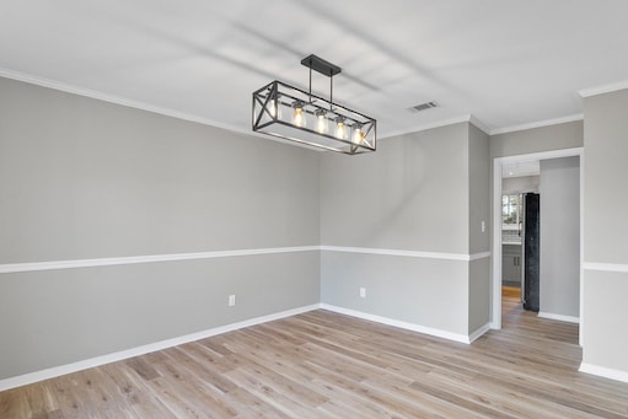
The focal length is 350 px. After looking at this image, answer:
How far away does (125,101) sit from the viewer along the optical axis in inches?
137

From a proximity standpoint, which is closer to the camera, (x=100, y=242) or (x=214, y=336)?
(x=100, y=242)

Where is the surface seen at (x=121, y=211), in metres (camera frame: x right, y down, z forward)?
(-1.91, 0.03, 3.42)

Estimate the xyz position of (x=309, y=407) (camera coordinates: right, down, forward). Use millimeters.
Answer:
(-39, 1472, 2552)

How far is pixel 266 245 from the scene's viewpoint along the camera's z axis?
4.78m

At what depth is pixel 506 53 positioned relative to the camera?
263 centimetres

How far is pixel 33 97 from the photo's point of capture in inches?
116

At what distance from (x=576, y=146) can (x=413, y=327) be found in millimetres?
2804

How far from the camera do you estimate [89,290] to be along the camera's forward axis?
3178 mm

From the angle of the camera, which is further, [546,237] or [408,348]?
[546,237]

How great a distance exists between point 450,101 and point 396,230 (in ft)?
5.75

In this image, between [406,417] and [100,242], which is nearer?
[406,417]

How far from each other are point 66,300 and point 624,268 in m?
4.87

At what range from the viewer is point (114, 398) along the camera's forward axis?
261 cm

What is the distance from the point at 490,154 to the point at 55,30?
184 inches

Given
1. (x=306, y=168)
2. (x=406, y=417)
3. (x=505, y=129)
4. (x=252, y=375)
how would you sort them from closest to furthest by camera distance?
(x=406, y=417) → (x=252, y=375) → (x=505, y=129) → (x=306, y=168)

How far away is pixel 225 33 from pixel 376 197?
314 cm

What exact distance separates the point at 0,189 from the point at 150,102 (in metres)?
1.51

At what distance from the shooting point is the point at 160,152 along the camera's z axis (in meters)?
3.74

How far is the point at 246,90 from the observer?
3.27 m

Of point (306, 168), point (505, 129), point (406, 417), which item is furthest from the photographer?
point (306, 168)

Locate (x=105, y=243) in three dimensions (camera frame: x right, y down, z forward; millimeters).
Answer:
(-2012, 335, 3307)

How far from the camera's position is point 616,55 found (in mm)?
2659
